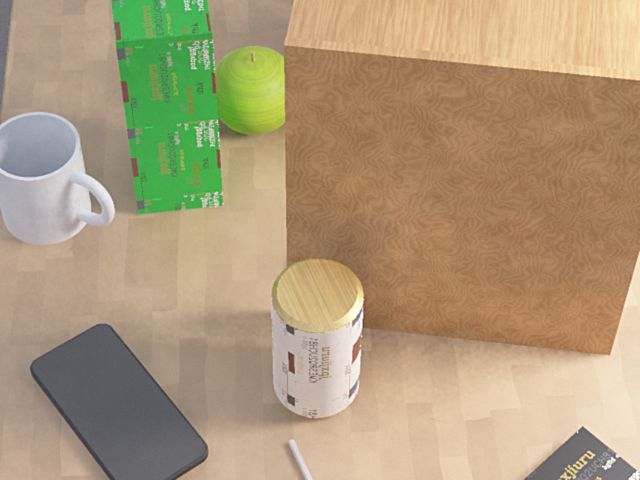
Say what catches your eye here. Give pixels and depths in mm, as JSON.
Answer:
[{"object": "mug", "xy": [54, 194], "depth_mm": 1215}, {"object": "box", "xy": [169, 102], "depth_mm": 1179}]

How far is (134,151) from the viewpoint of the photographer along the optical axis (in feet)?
3.99

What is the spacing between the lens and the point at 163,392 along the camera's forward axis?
45.69 inches

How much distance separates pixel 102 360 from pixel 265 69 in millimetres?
291

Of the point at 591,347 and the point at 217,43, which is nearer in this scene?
the point at 591,347

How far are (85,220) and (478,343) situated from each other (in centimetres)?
33.8

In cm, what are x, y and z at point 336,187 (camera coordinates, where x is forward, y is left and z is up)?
(107.9, -1.2, 3.7)

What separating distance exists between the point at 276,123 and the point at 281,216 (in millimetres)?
86

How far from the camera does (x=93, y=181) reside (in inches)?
47.59

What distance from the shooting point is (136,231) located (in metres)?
1.27

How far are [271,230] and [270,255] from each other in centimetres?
2.7

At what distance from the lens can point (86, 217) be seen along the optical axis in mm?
1247

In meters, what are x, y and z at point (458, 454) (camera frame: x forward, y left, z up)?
(1.138, -0.104, -0.161)

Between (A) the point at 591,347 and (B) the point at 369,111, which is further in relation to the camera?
(A) the point at 591,347

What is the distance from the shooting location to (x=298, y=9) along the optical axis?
99.7cm

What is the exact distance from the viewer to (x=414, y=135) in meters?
1.03

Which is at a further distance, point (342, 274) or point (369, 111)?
point (342, 274)

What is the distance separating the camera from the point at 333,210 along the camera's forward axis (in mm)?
1099
